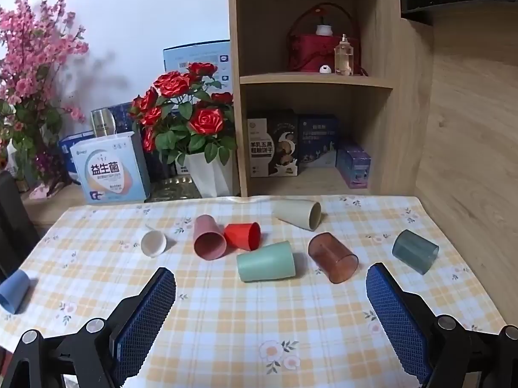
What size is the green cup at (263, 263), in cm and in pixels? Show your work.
True span ~ 10.4 cm
Edge pixels: (237, 269), (293, 258)
Span in pixels = sqrt((293 - 237)**2 + (269 - 258)**2) = 57 px
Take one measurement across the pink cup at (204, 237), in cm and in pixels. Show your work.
True span ~ 7.0 cm
Edge pixels: (193, 237), (224, 237)
Span in pixels = 224 - 193 = 31 px
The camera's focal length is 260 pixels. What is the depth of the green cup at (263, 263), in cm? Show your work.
Depth = focal length * true span / span in pixels = 260 * 10.4 / 57 = 47.4 cm
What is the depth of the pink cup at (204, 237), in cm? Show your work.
Depth = focal length * true span / span in pixels = 260 * 7.0 / 31 = 58.7 cm
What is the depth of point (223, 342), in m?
0.380
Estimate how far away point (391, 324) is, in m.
0.085
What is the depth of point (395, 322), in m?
0.082
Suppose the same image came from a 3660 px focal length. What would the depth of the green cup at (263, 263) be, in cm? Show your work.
Depth = focal length * true span / span in pixels = 3660 * 10.4 / 57 = 667.8 cm
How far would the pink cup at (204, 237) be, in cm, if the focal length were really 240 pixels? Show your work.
Depth = focal length * true span / span in pixels = 240 * 7.0 / 31 = 54.2 cm
